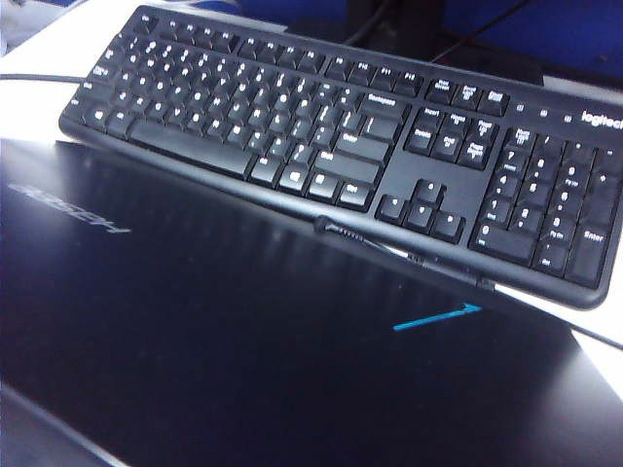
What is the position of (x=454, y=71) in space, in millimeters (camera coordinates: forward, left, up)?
(334, -103, 121)

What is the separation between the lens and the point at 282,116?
13.51 inches

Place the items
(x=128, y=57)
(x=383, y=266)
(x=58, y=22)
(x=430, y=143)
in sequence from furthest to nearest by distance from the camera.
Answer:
(x=58, y=22) → (x=128, y=57) → (x=430, y=143) → (x=383, y=266)

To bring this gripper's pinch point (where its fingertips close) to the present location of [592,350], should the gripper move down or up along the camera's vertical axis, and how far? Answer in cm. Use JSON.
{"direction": "down", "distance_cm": 3.1}

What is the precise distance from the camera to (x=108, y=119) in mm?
376

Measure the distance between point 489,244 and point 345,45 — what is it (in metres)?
0.201

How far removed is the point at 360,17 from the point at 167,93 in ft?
0.555

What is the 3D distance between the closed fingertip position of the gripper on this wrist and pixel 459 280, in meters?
0.209

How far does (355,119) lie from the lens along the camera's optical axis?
332 millimetres

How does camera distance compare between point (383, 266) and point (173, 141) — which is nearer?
point (383, 266)

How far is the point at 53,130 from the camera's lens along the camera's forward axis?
15.69 inches

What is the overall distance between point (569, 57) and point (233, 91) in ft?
1.010

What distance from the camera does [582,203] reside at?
0.280 metres

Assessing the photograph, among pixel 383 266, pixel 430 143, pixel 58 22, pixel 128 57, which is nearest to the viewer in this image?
pixel 383 266

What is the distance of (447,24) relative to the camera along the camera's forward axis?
1.390 ft

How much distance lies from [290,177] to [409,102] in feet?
0.344

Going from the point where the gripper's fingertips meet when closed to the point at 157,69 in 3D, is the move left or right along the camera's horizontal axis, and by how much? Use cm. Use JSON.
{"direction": "left", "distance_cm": 12.9}

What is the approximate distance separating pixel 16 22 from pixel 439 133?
2.051 feet

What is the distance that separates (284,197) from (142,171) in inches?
4.50

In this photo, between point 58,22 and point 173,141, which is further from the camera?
point 58,22

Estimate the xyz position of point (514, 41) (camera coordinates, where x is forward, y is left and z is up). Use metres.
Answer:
(0.414, -0.184, 0.178)

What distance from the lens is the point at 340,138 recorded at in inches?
12.88

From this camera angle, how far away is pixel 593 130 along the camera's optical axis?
299mm

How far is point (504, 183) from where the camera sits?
29.5 cm

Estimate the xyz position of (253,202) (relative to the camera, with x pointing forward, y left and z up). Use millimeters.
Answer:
(325, 47, 22)

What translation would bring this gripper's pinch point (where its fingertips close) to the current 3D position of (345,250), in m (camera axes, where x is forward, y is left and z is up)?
(0.171, -0.026, 0.026)

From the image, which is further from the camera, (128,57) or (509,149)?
(128,57)
